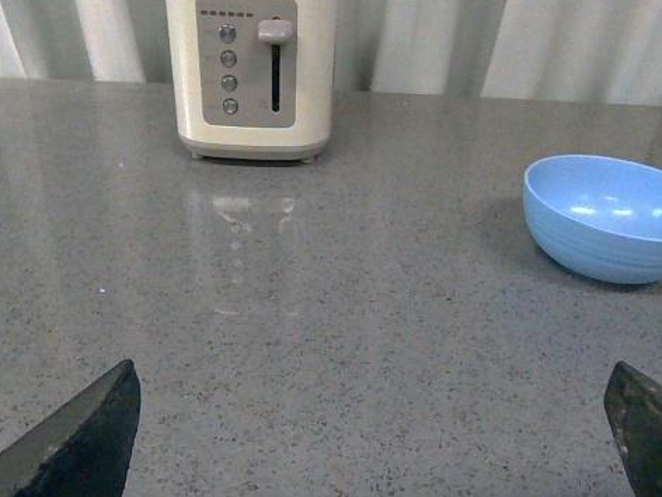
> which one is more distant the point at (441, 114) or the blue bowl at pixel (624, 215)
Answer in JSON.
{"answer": "point at (441, 114)"}
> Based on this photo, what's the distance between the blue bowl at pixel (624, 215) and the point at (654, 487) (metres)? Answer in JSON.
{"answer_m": 0.406}
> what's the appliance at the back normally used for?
Toasting bread.
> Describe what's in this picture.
A cream toaster and a light blue bowl sit on a speckled grey countertop, with pale drapes behind and dark gripper tips at the lower corners.
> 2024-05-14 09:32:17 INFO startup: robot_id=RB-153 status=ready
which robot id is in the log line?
The robot id in the log is RB-153.
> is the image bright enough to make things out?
Yes, evenly lit and clear.
